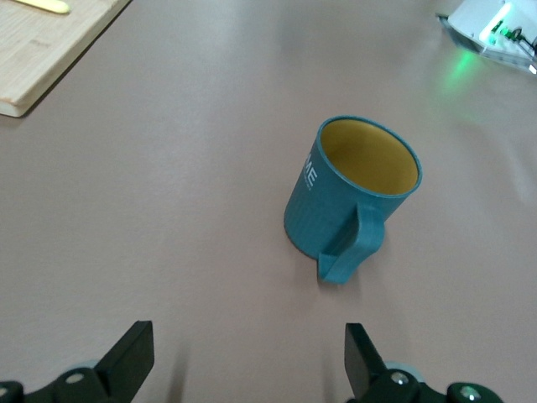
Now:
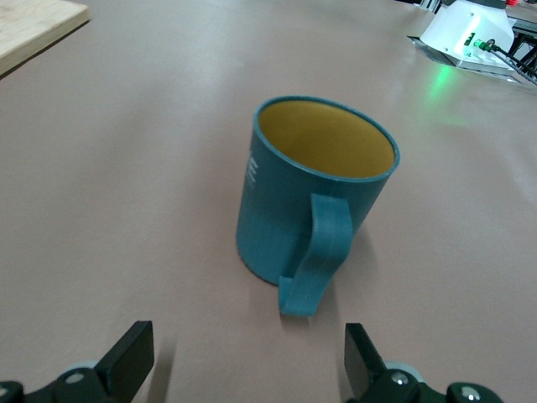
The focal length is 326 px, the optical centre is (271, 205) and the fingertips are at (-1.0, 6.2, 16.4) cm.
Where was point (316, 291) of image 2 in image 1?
[350, 269]
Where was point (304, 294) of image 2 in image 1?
[342, 269]
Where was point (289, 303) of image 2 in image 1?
[329, 274]
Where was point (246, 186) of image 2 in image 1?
[302, 185]
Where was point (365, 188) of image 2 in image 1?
[395, 201]
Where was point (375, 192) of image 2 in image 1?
[400, 202]
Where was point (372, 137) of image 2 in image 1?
[403, 156]
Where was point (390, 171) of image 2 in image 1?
[414, 189]
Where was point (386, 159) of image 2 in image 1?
[412, 177]
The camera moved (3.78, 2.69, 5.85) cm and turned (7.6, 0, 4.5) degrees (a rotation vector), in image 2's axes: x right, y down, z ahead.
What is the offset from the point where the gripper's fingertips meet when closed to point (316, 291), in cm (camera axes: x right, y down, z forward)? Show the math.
Same point in image 1: (350, 269)
Lens distortion: small
Corrected for the turn = (350, 269) rotated by (-7.6, 0, -4.5) degrees = (359, 309)
Disparity in x = 359 - 316 = 43 px
Pixels from centre = 359 - 271 = 88 px
Depth = (focal length · move right - pixels from centre · move ahead) / disparity = (326 · 3.78 - 88 · 5.85) / 43 = (1232.28 - 514.8) / 43 = 717.48 / 43 = 16.7 cm
Right of the camera = (x - centre x) · depth / focal length = (316 - 271) · 16.7 / 326 = 2.3 cm
Down from the camera = (y - centre y) · depth / focal length = (291 - 205) · 16.7 / 326 = 4.4 cm
From the fingertips = (right, down, depth) - fingertips = (2.3, 4.4, 16.7) - (-1.0, 6.2, 16.4) = (3.3, -1.8, 0.3) cm
Between the fingers? maybe
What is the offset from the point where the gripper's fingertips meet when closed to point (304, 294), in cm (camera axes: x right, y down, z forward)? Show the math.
Same point in image 1: (342, 269)
Lens distortion: small
Corrected for the turn = (342, 269) rotated by (-7.6, 0, -4.5) degrees = (351, 309)
Disparity in x = 351 - 304 = 47 px
Pixels from centre = 351 - 271 = 80 px
Depth = (focal length · move right - pixels from centre · move ahead) / disparity = (326 · 3.78 - 80 · 5.85) / 47 = (1232.28 - 468) / 47 = 764.28 / 47 = 16.3 cm
Right of the camera = (x - centre x) · depth / focal length = (304 - 271) · 16.3 / 326 = 1.6 cm
Down from the camera = (y - centre y) · depth / focal length = (294 - 205) · 16.3 / 326 = 4.5 cm
From the fingertips = (right, down, depth) - fingertips = (1.6, 4.5, 16.3) - (-1.0, 6.2, 16.4) = (2.6, -1.7, -0.1) cm
Between the fingers? maybe
